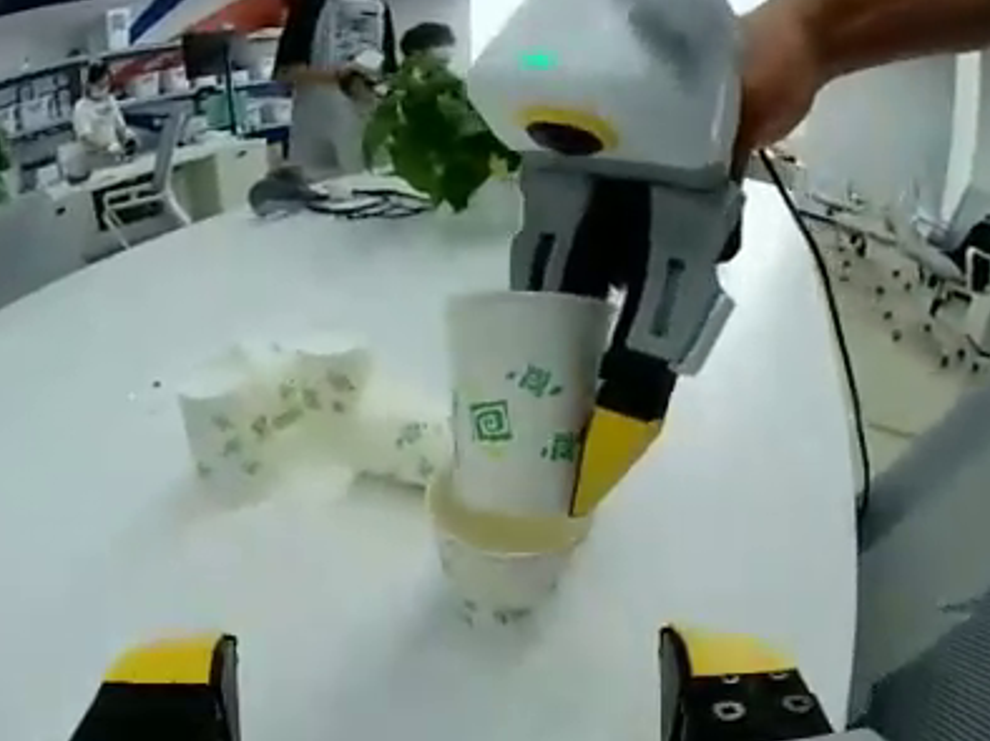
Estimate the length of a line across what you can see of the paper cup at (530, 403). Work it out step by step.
Physical span ≈ 8.2 cm
Edges: (530, 292), (530, 513)
Span in pixels = 513 - 292 = 221 px
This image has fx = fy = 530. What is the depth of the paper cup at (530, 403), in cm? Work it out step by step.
Depth = focal length * physical span / span in pixels = 530 * 8.2 / 221 = 19.7 cm
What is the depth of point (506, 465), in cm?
19.7
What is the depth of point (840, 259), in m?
3.490
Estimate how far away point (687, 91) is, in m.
0.115
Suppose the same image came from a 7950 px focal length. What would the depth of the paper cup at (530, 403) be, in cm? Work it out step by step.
Depth = focal length * physical span / span in pixels = 7950 * 8.2 / 221 = 295.0 cm
